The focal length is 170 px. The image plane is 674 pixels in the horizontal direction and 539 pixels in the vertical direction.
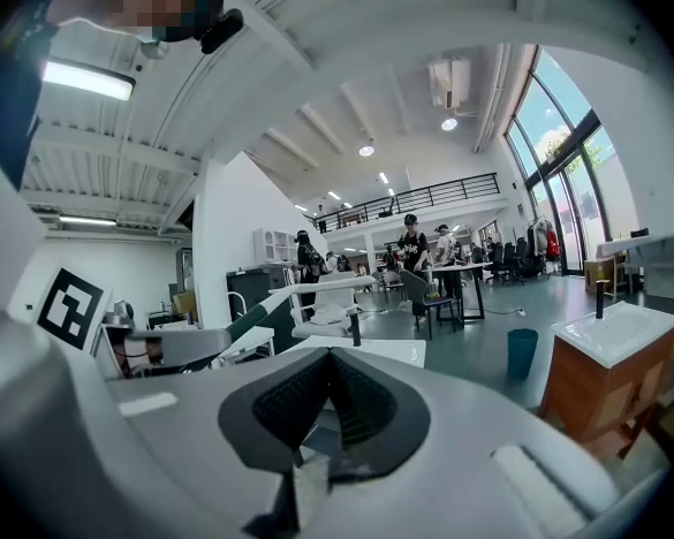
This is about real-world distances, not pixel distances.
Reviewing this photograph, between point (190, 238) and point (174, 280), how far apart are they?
1072 millimetres

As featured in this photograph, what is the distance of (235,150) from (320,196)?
20.443ft

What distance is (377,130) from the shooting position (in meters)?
4.971

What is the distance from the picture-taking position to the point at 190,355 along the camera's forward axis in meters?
0.122

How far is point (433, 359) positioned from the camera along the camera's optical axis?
51.61 inches

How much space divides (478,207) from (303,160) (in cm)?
659.8

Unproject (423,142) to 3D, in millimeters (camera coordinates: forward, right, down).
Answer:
(4920, 3083, -4446)

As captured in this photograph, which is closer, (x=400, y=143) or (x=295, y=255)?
(x=295, y=255)

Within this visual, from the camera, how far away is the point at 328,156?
640.3 cm

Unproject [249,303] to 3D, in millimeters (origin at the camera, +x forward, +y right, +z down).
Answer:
(1576, -853, 338)

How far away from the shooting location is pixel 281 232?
11.498 ft

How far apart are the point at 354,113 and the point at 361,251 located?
504.0 cm

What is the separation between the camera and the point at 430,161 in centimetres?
502.4

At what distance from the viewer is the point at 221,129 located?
4.359 ft

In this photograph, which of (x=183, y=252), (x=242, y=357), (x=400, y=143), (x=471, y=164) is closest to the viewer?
(x=242, y=357)

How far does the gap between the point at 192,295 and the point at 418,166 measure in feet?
23.352

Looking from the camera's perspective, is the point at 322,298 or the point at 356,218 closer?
the point at 322,298

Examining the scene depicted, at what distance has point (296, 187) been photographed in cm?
738.5

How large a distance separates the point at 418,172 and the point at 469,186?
1778 millimetres

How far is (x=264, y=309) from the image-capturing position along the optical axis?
0.736 feet

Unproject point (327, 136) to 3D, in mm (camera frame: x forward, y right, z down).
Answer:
(5177, -297, -4677)

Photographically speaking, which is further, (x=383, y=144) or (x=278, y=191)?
(x=383, y=144)

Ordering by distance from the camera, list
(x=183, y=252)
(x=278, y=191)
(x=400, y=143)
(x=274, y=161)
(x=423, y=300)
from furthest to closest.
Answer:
(x=274, y=161) → (x=400, y=143) → (x=278, y=191) → (x=183, y=252) → (x=423, y=300)
